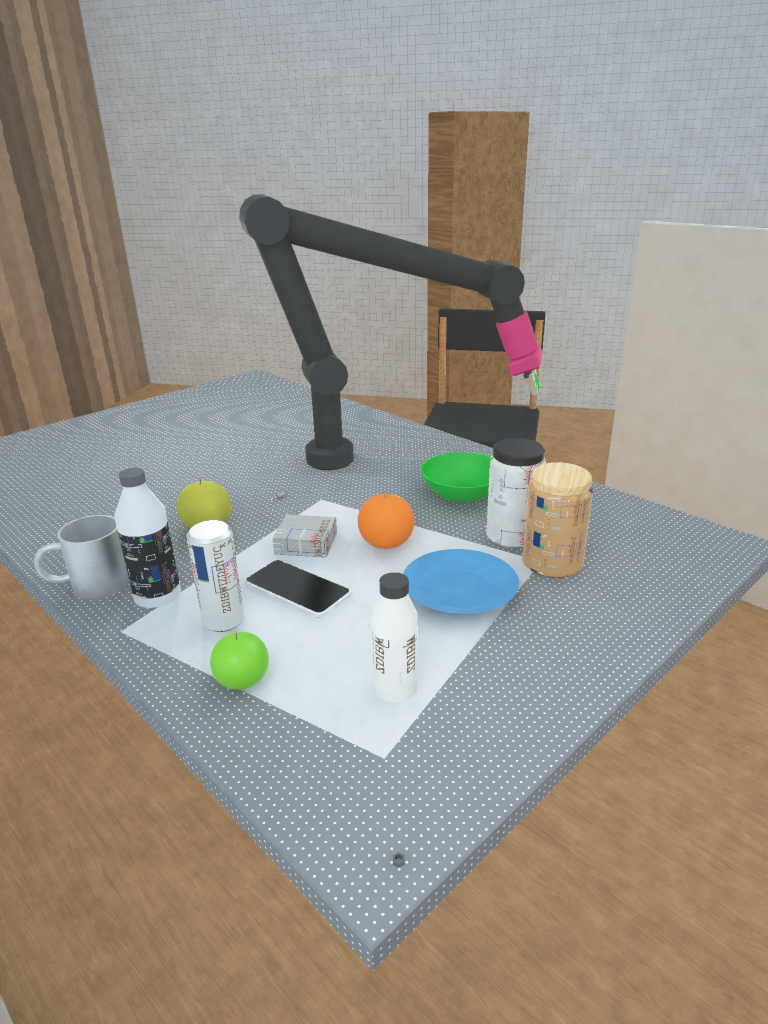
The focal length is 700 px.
Input: From the camera, how far is the jar at (557, 519)? [millimeters]
Output: Approx. 906mm.
Input: Need depth of the box at (305, 536) from the camera. [millimeters]
Output: Approx. 1014mm.
Input: From the viewpoint of this shot, is the plate at (461, 581) under 500mm away?
Output: No.
Input: Which of the point at (395, 463) and the point at (600, 518) is at the front, depth-wise?
Output: The point at (600, 518).
Input: At what distance from the camera does the bowl at (458, 475) appear? [millimeters]
Output: Approx. 1225mm.
Input: From this vantage point, how far off is the point at (368, 538)? [millimeters]
Output: Approx. 1007mm.
Input: depth from camera for the point at (299, 506)
[millimeters]
Output: Approx. 1161mm.
